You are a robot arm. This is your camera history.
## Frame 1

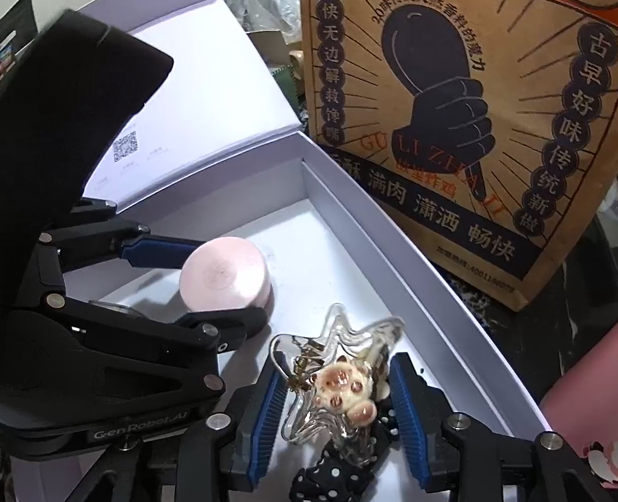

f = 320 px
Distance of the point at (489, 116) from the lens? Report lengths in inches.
About 4.0 inches
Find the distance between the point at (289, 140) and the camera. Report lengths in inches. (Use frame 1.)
About 7.4 inches
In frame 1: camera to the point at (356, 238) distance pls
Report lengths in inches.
About 6.5 inches
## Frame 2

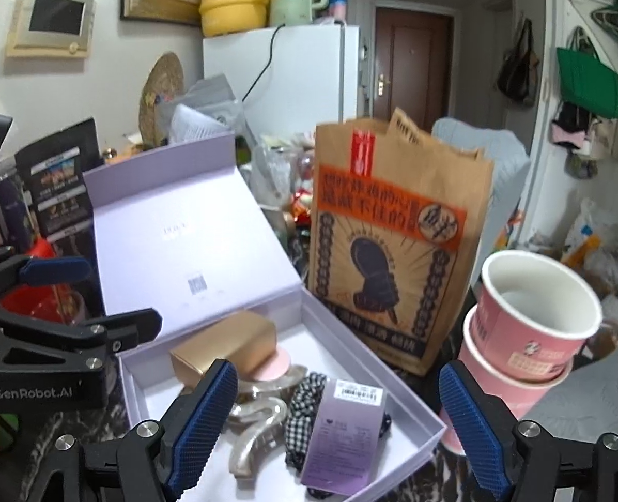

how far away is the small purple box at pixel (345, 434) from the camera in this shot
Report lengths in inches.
About 8.2 inches
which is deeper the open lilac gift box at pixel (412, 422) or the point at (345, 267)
The point at (345, 267)
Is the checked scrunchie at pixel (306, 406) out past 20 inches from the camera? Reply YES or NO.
NO
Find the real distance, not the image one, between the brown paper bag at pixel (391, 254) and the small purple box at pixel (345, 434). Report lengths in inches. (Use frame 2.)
About 6.2 inches
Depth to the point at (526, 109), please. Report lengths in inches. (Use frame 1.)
About 3.4 inches
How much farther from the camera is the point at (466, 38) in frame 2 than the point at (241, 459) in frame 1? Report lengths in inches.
95.4 inches
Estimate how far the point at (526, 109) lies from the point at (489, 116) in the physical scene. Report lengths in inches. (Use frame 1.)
About 0.6 inches
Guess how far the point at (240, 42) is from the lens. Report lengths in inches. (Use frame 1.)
About 8.3 inches
